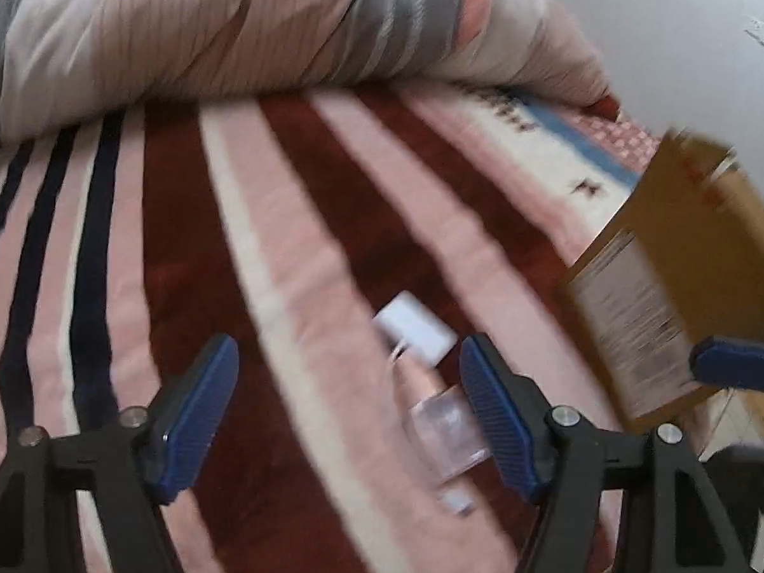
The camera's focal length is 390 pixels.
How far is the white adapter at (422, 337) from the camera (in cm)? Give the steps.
Real span ~ 5.4 cm
Endpoints: (386, 305), (445, 357)
Apparent span = sqrt((445 - 386)**2 + (357 - 305)**2) = 79 px
Distance = focal length * real span / apparent span = 390 * 5.4 / 79 = 26.7 cm
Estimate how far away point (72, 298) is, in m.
0.25
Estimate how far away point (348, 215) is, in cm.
34.3
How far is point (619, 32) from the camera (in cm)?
149.2
